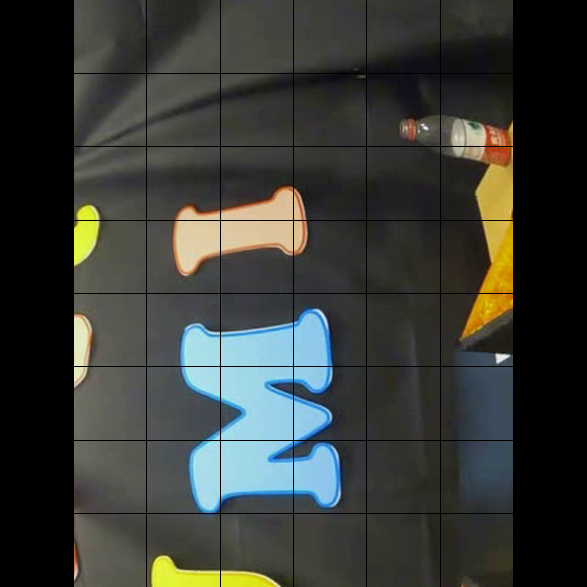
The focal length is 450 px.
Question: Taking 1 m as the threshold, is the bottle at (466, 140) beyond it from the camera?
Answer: Nope

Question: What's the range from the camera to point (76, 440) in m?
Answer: 0.740 m

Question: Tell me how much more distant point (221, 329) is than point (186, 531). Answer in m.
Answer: 0.134 m

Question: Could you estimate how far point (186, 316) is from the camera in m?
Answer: 0.805 m

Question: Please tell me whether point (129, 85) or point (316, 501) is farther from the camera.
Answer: Point (129, 85)

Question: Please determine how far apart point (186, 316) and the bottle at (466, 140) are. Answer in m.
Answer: 0.613 m

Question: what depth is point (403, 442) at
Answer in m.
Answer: 0.679 m

